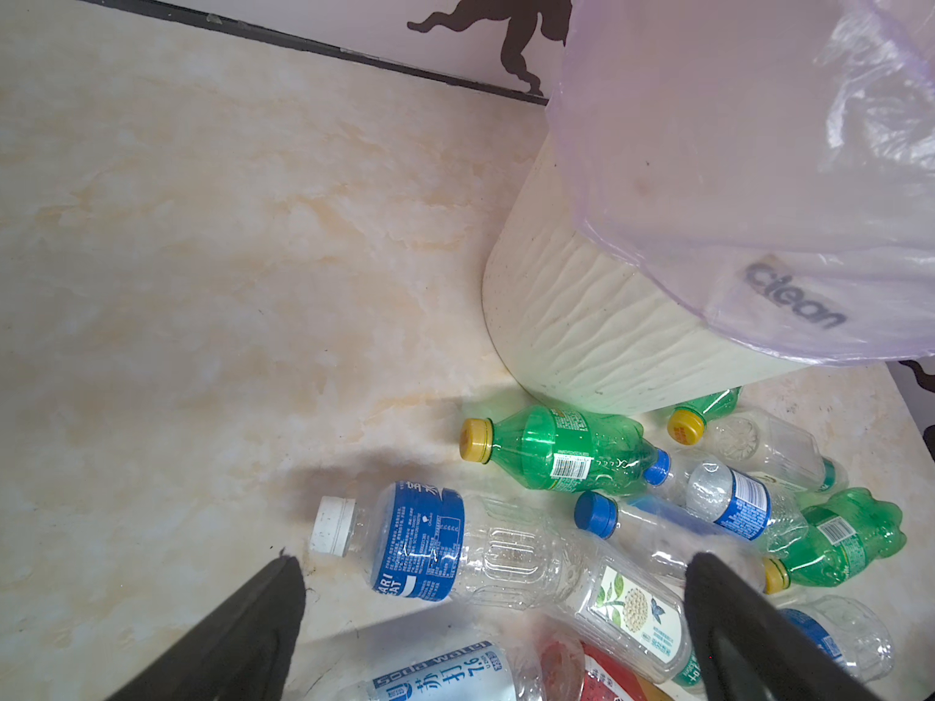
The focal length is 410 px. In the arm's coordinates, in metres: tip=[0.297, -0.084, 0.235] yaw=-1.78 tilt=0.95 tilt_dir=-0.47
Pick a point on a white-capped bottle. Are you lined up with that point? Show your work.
White-capped bottle: pixel (437, 544)
Spot straight below the gripper: (389, 567)
Offset right in the image ≈ 0.027 m
Offset up in the image ≈ 0.011 m
Image right, in the arm's axes = (cos(yaw), sin(yaw)) = (cos(-1.78), sin(-1.78)) = (-0.208, -0.978)
Image up, in the arm's axes = (-sin(yaw), cos(yaw)) = (0.978, -0.208)
Move = offset right · image right + offset up · image up = 0.027 · (-0.208, -0.978) + 0.011 · (0.978, -0.208) = (0.005, -0.029) m
Target = tip + move = (0.297, -0.084) + (0.005, -0.029) = (0.302, -0.113) m
Distance to move = √(0.005² + (-0.029)²) = 0.029 m
Lined up (within 0.02 m)? 0.029 ≥ 0.02, so no
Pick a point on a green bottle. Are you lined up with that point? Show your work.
Green bottle: pixel (571, 450)
Spot straight below the gripper: (389, 567)
Offset right in the image ≈ 0.126 m
Offset up in the image ≈ 0.071 m
Image right, in the arm's axes = (cos(yaw), sin(yaw)) = (cos(-1.78), sin(-1.78)) = (-0.208, -0.978)
Image up, in the arm's axes = (-sin(yaw), cos(yaw)) = (0.978, -0.208)
Move = offset right · image right + offset up · image up = 0.126 · (-0.208, -0.978) + 0.071 · (0.978, -0.208) = (0.043, -0.138) m
Target = tip + move = (0.297, -0.084) + (0.043, -0.138) = (0.340, -0.222) m
Distance to move = √(0.043² + (-0.138)²) = 0.145 m
Lined up (within 0.02 m)? 0.145 ≥ 0.02, so no
